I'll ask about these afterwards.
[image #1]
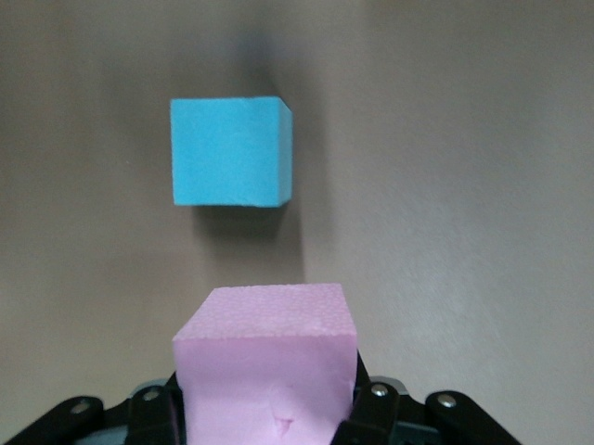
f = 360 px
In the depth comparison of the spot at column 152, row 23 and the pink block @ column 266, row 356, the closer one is the pink block @ column 266, row 356.
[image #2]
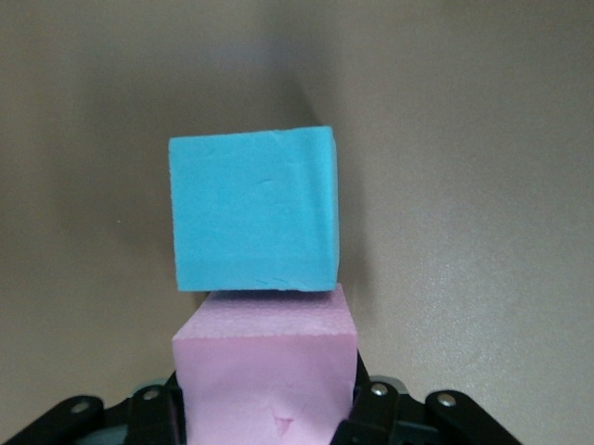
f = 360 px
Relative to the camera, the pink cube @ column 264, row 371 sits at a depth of 11.0 cm.
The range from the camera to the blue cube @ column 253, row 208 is 12.9 cm.
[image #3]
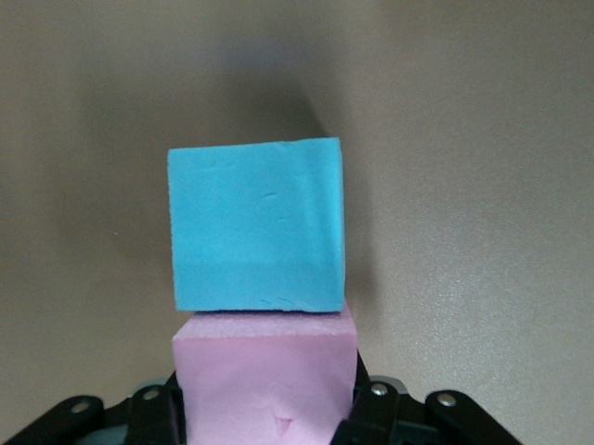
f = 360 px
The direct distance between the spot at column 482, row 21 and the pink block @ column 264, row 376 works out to 17.8 cm.
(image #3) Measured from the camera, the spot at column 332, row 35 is 17.3 cm away.
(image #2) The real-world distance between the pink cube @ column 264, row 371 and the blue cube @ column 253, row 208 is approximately 5.5 cm.
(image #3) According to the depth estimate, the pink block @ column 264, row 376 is 11.0 cm from the camera.
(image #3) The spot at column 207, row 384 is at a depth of 11.1 cm.
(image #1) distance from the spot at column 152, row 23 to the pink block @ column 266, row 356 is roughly 24.7 cm
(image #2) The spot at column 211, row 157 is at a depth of 13.0 cm.
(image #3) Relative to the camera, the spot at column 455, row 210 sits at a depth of 17.1 cm.
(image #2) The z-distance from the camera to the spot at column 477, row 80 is 17.2 cm.
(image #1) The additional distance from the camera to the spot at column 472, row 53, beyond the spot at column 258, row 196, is 3.3 cm.
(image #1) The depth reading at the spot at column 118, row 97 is 25.8 cm.
